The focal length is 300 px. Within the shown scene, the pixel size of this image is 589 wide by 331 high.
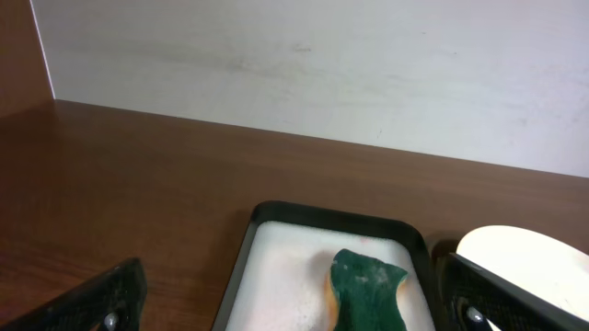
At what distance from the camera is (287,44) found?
524mm

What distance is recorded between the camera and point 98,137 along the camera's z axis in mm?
499

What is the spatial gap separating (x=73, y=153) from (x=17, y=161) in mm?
64

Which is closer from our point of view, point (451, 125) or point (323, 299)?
point (323, 299)

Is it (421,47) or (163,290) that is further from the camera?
(421,47)

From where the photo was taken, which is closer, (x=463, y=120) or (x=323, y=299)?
(x=323, y=299)

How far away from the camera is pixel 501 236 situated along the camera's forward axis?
34.8 cm

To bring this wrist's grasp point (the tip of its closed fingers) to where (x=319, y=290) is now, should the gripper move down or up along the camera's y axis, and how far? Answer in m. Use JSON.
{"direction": "down", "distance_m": 0.082}

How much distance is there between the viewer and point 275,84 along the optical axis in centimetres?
55.9

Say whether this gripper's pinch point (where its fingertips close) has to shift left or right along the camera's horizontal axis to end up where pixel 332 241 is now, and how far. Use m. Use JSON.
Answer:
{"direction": "right", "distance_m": 0.042}

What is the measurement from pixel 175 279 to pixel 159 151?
264 millimetres

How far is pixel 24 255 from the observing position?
28.2 centimetres

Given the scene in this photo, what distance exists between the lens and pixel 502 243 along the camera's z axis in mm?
346

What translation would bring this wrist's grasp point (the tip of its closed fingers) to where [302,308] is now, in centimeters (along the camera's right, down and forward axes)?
(0.6, 9.0, 16.4)

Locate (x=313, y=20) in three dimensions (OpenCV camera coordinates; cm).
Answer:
(2.9, -24.5, 50.0)

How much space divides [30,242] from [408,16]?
22.75 inches

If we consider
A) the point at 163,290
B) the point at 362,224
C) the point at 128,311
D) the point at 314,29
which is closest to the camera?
the point at 128,311

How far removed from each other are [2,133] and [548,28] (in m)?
0.88

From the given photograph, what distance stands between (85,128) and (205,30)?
27.3 cm

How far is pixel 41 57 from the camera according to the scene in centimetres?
58.4

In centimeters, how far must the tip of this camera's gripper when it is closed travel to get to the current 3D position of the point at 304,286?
20.1

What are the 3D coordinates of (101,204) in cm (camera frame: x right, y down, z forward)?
(-23.4, 4.6, 35.6)

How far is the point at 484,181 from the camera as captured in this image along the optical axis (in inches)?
20.11

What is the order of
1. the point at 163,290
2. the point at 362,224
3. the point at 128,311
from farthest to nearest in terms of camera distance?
1. the point at 362,224
2. the point at 163,290
3. the point at 128,311

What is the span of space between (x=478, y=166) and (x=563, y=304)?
308mm

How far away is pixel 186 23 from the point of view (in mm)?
529

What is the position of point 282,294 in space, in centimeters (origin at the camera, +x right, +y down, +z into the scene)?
(-1.3, 11.7, 27.1)
